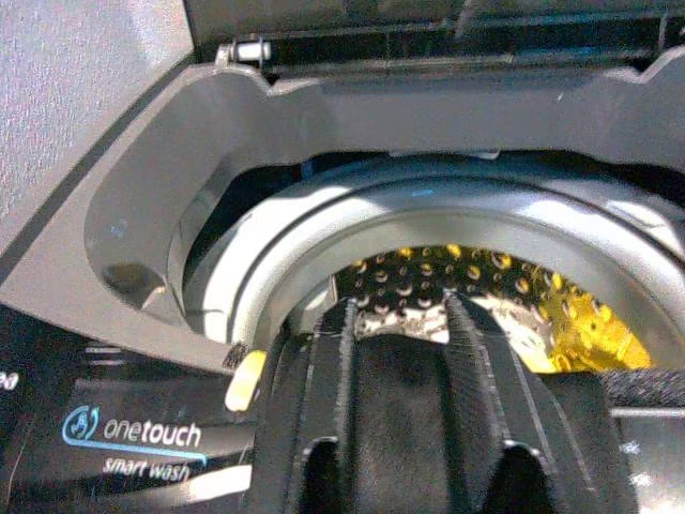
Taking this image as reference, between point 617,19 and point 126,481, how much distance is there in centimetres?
40.4

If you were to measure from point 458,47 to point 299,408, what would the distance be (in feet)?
1.139

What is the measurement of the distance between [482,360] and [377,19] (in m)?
0.346

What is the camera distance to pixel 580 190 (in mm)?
419

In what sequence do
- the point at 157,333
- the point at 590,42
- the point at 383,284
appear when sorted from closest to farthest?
the point at 157,333 → the point at 590,42 → the point at 383,284

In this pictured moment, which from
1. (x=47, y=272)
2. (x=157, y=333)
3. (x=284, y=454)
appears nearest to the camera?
(x=284, y=454)

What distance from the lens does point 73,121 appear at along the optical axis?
1.438ft

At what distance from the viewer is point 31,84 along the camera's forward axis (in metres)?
0.393

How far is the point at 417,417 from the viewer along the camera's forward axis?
0.088 metres

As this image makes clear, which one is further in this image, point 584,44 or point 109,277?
point 584,44

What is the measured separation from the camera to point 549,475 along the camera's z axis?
61 mm

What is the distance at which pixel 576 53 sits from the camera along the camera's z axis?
333 mm

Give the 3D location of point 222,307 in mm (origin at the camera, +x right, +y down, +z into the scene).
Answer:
(-99, 43, 354)

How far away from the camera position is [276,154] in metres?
0.403

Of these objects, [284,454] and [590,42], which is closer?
[284,454]

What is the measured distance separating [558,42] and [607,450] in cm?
34.4

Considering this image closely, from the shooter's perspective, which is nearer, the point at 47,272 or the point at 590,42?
the point at 47,272

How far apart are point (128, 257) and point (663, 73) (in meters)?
0.379

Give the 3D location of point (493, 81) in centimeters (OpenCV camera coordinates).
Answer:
(11.9, -13.7, 34.2)

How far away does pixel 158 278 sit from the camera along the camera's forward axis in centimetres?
24.7

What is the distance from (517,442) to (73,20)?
1.800 ft

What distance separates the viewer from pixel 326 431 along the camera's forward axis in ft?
0.221

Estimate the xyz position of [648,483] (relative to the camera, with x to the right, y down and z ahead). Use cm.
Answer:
(6.2, 4.7, 8.8)
